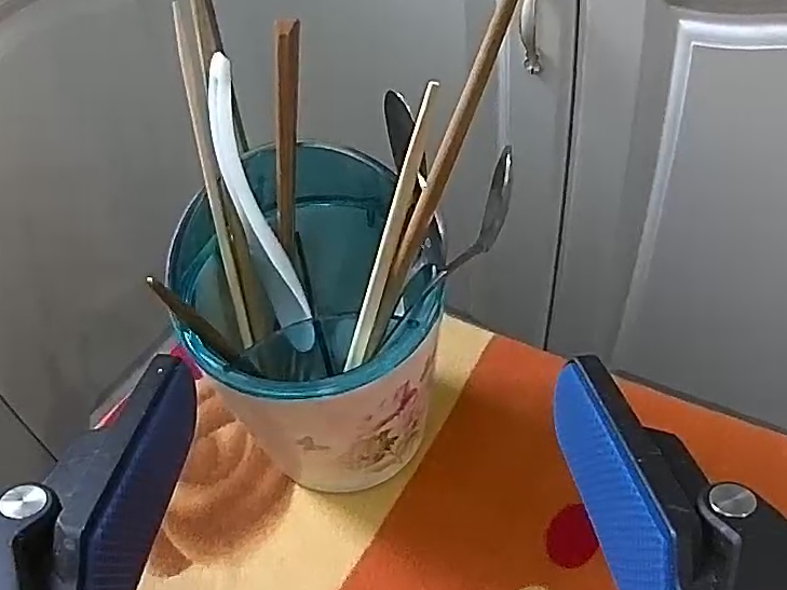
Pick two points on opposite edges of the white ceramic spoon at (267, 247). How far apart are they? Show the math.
Real size ≈ 13.3 cm
Edge pixels: (209, 70), (302, 352)
Apparent size = √((302 − 209)² + (352 − 70)²) = 297 px
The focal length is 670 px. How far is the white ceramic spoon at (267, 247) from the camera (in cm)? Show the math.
Depth = focal length × real size / apparent size = 670 × 13.3 / 297 = 30.0 cm
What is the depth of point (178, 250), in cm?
29.1
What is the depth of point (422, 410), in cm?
30.6
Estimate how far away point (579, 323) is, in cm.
75.1
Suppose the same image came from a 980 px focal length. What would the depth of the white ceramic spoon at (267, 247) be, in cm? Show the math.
Depth = focal length × real size / apparent size = 980 × 13.3 / 297 = 43.9 cm
